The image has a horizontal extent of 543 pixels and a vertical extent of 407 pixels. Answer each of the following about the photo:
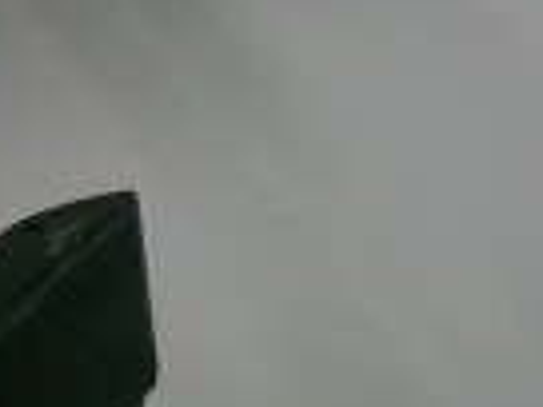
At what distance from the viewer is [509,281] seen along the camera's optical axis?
0.624ft

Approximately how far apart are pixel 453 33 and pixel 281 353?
0.342 feet

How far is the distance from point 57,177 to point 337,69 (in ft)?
0.25

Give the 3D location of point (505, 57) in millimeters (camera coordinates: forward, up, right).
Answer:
(230, 40, 63)

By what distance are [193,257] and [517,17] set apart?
111mm

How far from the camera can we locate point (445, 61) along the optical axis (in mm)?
234

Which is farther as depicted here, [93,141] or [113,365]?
[93,141]

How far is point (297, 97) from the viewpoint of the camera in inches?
9.31

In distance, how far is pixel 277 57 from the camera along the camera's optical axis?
0.811ft

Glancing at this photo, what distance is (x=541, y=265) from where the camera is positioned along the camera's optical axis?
190mm

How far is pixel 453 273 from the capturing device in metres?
0.20

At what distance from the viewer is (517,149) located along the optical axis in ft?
0.69

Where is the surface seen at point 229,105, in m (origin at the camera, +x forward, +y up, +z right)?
(0.240, 0.026, -0.010)

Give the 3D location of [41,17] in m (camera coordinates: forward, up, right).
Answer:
(0.277, 0.056, -0.066)

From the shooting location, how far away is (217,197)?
222 mm

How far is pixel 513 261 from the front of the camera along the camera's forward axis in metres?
0.19

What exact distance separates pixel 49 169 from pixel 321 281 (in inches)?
3.20

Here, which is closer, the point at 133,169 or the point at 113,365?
the point at 113,365

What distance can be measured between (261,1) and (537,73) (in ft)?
0.28
